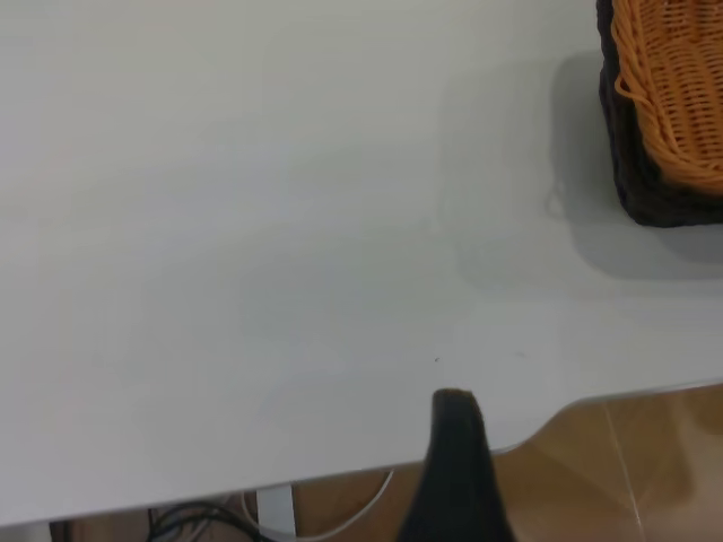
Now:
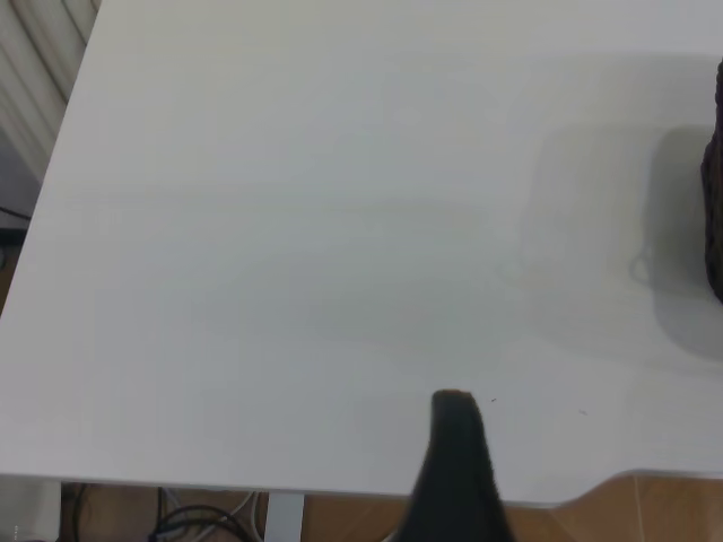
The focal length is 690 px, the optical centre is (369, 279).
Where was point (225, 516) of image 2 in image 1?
[216, 509]
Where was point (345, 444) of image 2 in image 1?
[301, 432]
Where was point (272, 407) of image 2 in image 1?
[223, 411]
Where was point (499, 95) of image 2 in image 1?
[392, 54]
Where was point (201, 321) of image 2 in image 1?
[135, 340]
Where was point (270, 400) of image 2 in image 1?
[220, 405]
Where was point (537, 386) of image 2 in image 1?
[476, 338]
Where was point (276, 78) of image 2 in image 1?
[163, 75]
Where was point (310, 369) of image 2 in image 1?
[253, 366]
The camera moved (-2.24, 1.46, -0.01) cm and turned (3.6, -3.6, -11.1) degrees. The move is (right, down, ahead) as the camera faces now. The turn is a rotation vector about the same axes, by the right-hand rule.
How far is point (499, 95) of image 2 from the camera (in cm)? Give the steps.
In image 1: (392, 54)
Lens distortion: small
With the camera's turn undone = (392, 54) rotated by (-3.6, 3.6, 11.1) degrees = (473, 112)
Shift in x = 473 - 499 = -26 px
Pixels from centre = 473 - 369 = 104 px
Depth = (focal length × move right - pixels from centre × move ahead) / shift = (690 × (-2.24) - 104 × (-0.01)) / (-26) = (-1545.6 - (-1.04)) / (-26) = -1544.56 / (-26) = 59.4 cm
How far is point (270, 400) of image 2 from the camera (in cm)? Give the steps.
In image 1: (220, 405)
Lens distortion: small
With the camera's turn undone = (220, 405) rotated by (-3.6, 3.6, 11.1) degrees = (238, 421)
Shift in x = 238 - 270 = -32 px
Pixels from centre = 238 - 369 = -131 px
Depth = (focal length × move right - pixels from centre × move ahead) / shift = (690 × (-2.24) - (-131) × (-0.01)) / (-32) = (-1545.6 - 1.31) / (-32) = -1546.91 / (-32) = 48.3 cm
